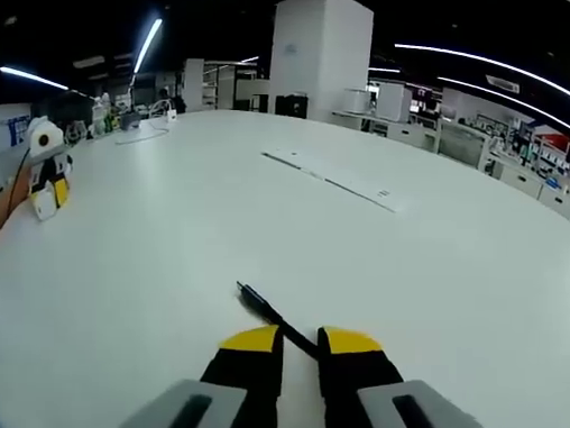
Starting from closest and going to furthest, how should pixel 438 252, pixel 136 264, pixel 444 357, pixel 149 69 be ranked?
pixel 444 357
pixel 136 264
pixel 438 252
pixel 149 69

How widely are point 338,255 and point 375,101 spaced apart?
112.80 inches

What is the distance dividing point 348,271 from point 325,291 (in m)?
0.03

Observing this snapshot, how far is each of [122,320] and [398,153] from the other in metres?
0.69

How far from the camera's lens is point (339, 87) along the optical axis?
281.3cm

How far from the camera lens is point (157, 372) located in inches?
3.56

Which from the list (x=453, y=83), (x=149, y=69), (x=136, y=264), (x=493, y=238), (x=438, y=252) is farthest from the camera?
(x=149, y=69)

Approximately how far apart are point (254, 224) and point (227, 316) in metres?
0.11

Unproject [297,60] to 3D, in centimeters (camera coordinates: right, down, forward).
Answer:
(13.9, -210.8, 274.7)

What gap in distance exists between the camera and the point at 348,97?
8.392 ft

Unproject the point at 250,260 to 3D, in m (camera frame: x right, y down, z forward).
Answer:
(-0.027, 0.035, 0.179)

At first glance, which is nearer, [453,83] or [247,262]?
[247,262]

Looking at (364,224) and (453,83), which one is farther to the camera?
(453,83)

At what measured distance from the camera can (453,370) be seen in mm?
89

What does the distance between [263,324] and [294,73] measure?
133.21 inches

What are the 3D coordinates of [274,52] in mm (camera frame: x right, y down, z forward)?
(-208, -2501, 3045)

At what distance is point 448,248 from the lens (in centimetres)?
19.9

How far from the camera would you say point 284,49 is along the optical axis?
9.441 ft

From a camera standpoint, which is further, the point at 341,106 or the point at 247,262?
the point at 341,106

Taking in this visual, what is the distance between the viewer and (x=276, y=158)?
1.426 ft

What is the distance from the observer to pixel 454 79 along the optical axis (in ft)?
12.77

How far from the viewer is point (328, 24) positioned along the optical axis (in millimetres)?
2264

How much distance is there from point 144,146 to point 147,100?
6.21 metres
